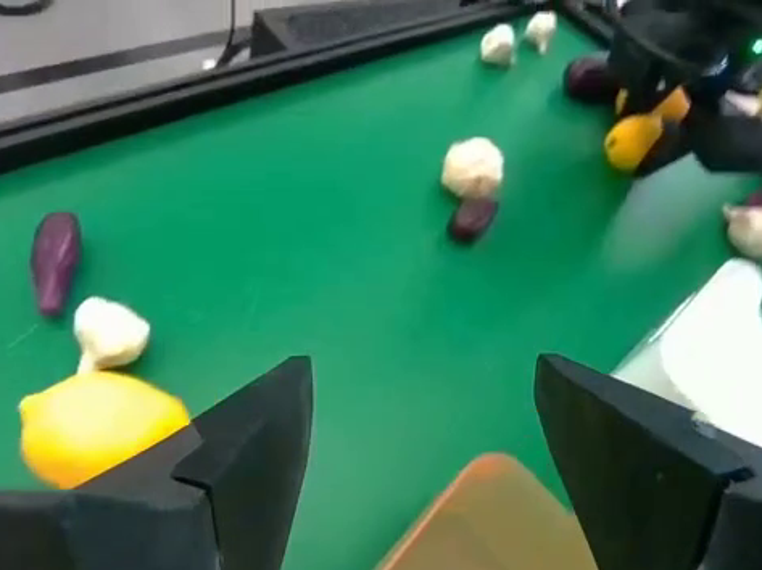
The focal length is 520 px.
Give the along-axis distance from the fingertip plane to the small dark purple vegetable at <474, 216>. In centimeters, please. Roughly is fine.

roughly 27cm

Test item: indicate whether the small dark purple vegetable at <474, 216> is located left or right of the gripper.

right

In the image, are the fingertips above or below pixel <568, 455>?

above

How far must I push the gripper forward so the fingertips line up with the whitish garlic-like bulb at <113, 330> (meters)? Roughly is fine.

roughly 0.13m

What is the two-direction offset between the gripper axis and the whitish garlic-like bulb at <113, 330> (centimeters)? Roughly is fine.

left by 13cm and down by 4cm

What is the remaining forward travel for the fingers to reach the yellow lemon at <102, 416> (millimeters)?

roughly 80mm

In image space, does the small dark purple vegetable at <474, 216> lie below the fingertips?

no

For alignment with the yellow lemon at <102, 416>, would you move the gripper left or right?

left

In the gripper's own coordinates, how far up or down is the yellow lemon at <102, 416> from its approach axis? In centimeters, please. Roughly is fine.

down by 6cm

